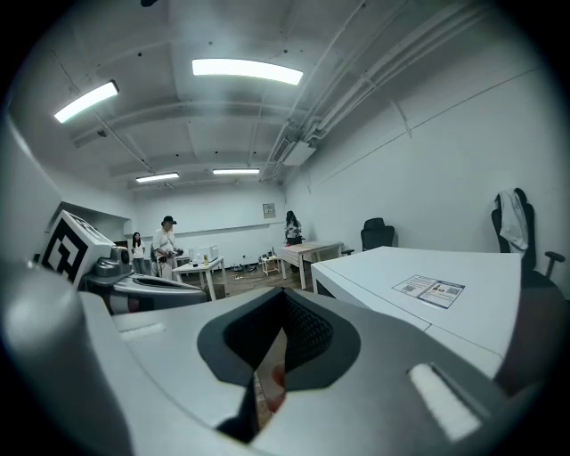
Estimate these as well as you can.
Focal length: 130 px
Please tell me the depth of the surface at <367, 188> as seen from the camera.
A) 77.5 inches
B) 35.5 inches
A)
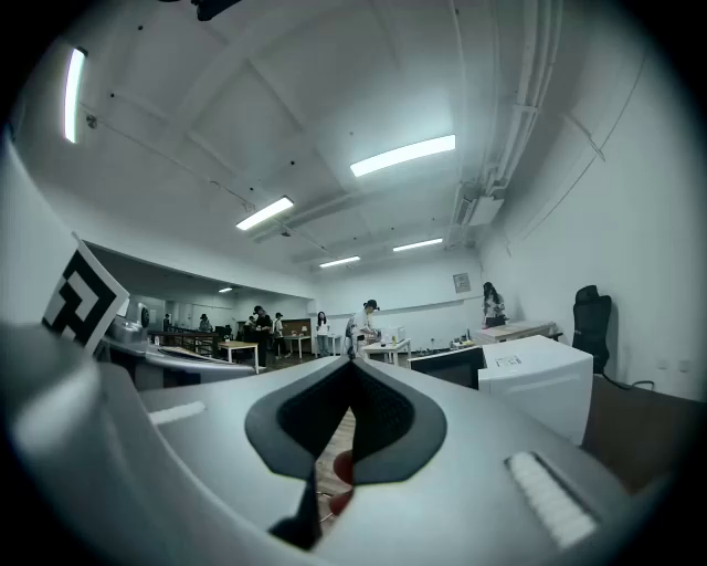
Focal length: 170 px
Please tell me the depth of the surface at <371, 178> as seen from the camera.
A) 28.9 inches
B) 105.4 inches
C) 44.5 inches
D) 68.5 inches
B)
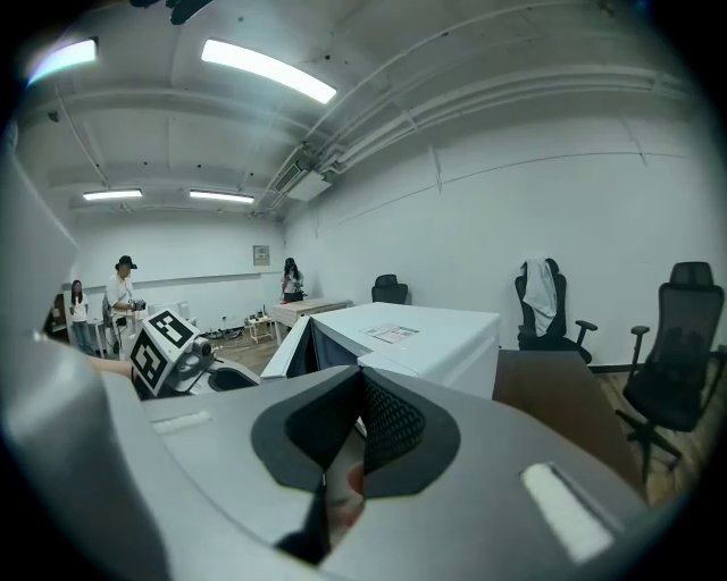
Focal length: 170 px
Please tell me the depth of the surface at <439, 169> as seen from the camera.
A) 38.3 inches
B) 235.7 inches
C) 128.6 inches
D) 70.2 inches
D)
